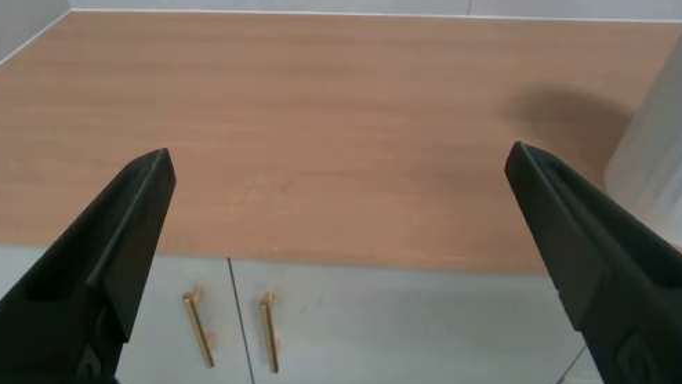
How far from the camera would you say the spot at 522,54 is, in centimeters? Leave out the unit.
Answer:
75
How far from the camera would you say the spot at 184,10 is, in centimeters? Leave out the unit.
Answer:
87
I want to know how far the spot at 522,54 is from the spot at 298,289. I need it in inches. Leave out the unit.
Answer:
22
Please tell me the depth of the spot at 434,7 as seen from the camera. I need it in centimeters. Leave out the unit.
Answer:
86
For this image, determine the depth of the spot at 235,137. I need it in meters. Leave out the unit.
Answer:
0.54
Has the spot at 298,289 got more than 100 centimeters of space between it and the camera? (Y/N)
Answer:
N
